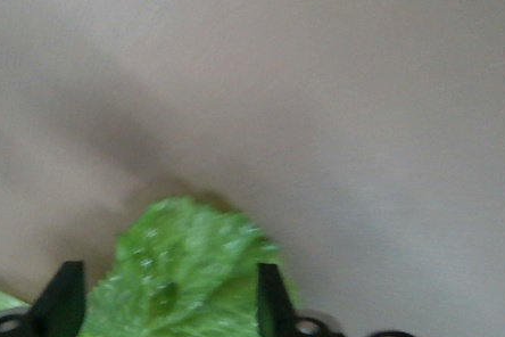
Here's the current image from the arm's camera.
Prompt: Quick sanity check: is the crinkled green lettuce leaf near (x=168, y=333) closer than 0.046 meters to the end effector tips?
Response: No.

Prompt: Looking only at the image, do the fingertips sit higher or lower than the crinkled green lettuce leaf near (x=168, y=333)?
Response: Higher.

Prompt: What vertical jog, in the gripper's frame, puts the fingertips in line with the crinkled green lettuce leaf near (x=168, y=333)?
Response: Down: 0.042 meters.

